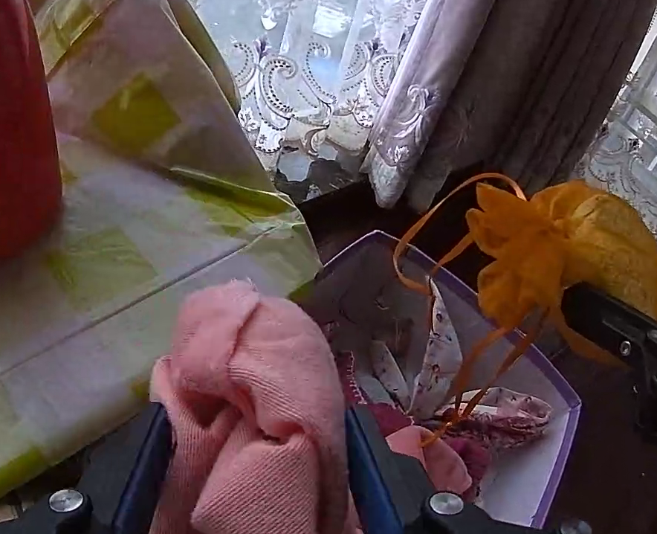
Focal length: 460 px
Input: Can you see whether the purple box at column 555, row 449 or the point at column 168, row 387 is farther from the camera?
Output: The purple box at column 555, row 449
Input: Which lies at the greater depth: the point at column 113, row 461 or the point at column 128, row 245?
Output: The point at column 128, row 245
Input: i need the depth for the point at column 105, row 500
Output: 7.0 cm
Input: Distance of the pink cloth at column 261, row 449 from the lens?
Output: 9.2 cm
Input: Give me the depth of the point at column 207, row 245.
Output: 29.1 cm
